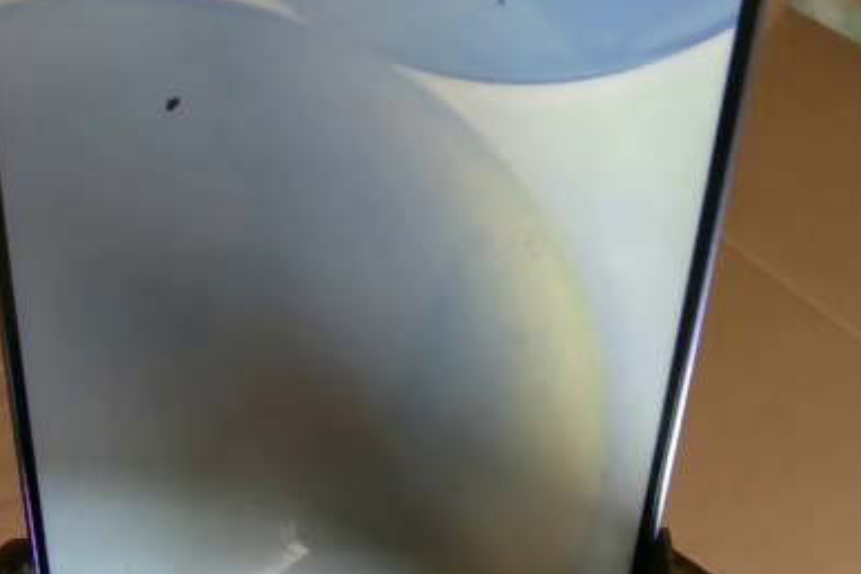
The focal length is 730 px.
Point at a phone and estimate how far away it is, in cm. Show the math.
Position in the image: (359, 134)
Endpoints: (3, 322), (697, 322)
Size in pixels = 697 − 3 = 694 px
Real size ≈ 7.4 cm
Distance = focal length × real size ÷ size in pixels = 730 × 7.4 ÷ 694 = 7.8 cm
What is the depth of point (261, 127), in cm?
7.1
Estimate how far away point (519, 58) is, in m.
0.068
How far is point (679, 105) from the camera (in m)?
0.070
